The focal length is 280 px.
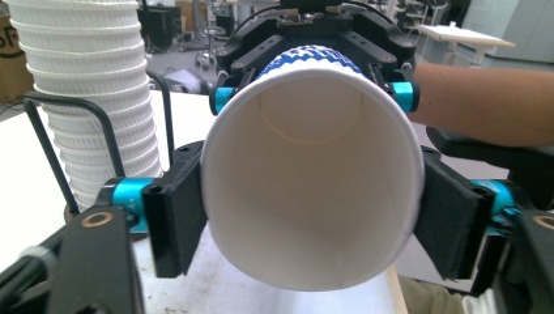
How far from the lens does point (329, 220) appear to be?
11.6 centimetres

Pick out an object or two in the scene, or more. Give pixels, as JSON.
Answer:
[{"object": "black wire stand", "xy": [39, 131]}]

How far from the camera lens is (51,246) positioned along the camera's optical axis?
6.2cm

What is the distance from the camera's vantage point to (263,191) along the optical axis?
123 mm

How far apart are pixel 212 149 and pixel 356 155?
0.07m

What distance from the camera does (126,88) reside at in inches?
8.31

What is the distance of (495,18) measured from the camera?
11.015ft

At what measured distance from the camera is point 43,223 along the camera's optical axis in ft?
0.86

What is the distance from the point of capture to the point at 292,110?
0.15m

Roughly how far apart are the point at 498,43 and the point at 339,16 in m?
3.21

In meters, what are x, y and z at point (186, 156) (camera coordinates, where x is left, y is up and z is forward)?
(0.029, 0.000, 0.091)

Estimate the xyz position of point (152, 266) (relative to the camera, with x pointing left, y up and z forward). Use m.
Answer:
(0.102, -0.090, 0.231)

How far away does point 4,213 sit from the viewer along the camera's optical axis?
10.57 inches

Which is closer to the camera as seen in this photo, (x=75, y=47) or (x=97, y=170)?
(x=75, y=47)

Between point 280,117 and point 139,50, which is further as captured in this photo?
point 139,50

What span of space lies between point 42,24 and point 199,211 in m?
0.18

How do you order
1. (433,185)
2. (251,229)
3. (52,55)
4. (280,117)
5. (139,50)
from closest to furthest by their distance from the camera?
(433,185)
(251,229)
(280,117)
(52,55)
(139,50)

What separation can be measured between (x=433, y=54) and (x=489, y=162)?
13.245 ft
